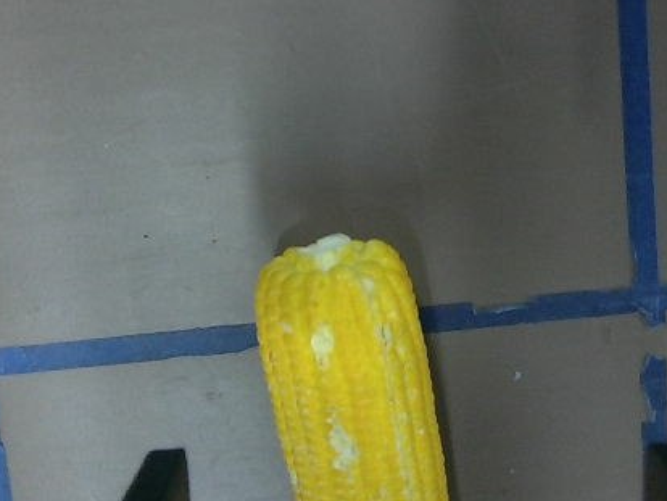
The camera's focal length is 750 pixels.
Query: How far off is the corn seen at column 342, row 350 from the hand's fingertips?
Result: approximately 5.7 centimetres
